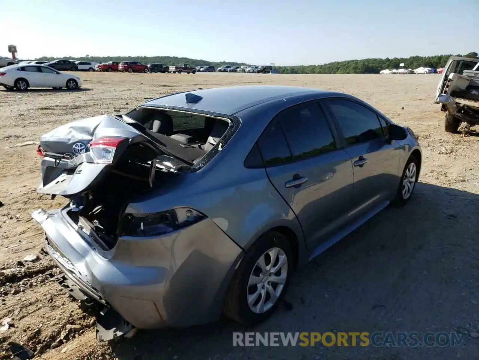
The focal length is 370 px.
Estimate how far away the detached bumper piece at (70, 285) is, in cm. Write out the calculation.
Edge pixels: (51, 272), (85, 301)
Actual size ≈ 33.5 cm
Size in the image = √((85 − 51)² + (301 − 272)²) = 45 px
Depth = focal length × actual size / size in the image = 370 × 33.5 / 45 = 275.4 cm
